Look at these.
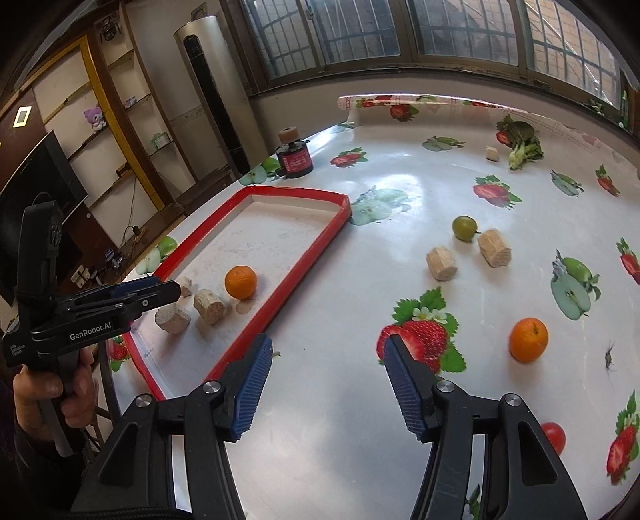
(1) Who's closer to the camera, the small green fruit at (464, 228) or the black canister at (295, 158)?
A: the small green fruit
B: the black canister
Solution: A: the small green fruit
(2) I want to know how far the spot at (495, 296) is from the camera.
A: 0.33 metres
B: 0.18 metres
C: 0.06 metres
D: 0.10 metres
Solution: B: 0.18 metres
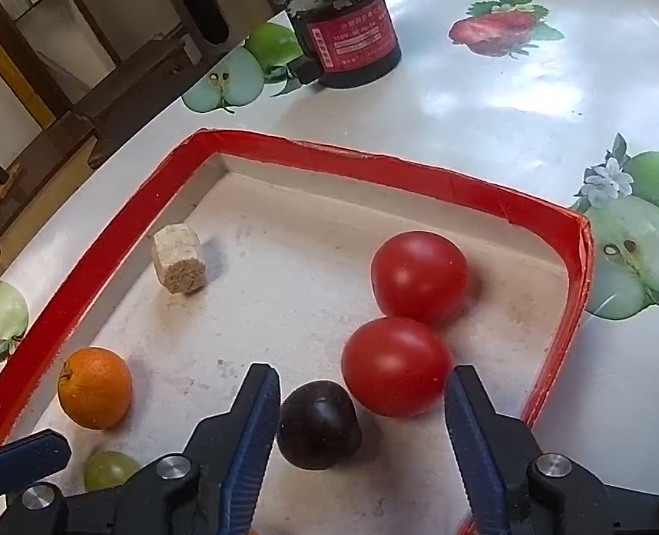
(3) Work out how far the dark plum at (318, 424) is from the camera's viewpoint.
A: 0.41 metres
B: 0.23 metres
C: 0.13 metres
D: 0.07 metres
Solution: C: 0.13 metres
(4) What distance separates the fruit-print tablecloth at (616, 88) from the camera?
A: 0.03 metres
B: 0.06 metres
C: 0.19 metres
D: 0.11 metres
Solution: C: 0.19 metres
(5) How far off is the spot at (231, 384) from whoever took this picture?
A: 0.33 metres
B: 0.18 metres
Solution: B: 0.18 metres
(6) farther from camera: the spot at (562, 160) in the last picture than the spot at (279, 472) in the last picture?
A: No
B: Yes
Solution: B: Yes
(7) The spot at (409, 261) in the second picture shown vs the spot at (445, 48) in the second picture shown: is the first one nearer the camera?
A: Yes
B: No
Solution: A: Yes
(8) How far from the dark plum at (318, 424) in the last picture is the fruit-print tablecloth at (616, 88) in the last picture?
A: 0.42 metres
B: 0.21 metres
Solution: B: 0.21 metres
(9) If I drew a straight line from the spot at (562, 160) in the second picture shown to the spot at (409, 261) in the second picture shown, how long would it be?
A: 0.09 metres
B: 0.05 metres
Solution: A: 0.09 metres
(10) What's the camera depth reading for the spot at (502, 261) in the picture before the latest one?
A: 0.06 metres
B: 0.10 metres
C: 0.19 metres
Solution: C: 0.19 metres
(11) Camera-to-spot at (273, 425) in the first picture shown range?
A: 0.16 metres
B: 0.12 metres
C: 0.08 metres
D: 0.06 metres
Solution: A: 0.16 metres
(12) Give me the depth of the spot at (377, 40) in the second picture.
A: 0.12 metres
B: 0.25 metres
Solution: B: 0.25 metres
